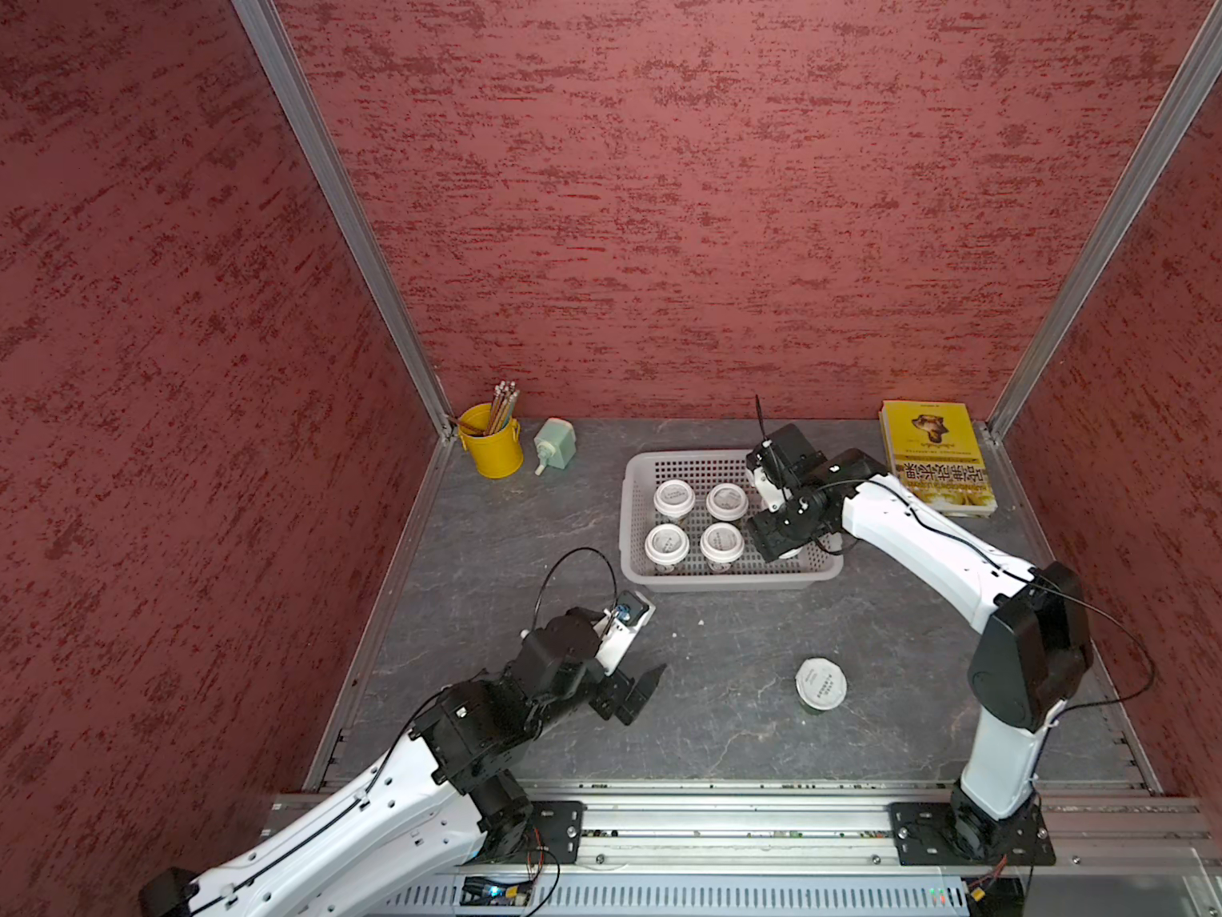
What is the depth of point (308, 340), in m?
0.838
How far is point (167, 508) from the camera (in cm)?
61.4
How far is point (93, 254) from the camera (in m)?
0.538
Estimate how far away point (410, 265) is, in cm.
98.8
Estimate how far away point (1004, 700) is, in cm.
50.7
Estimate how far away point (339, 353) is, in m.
0.904
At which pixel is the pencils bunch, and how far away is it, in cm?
(504, 398), 104.2 cm
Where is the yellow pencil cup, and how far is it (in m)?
(497, 454), 1.105 m
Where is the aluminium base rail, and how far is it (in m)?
(742, 827), 0.768 m
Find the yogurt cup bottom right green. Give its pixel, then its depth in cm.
(820, 682), 82.3 cm
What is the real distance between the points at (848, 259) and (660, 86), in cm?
39.5
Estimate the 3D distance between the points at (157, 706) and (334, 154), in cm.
74.8
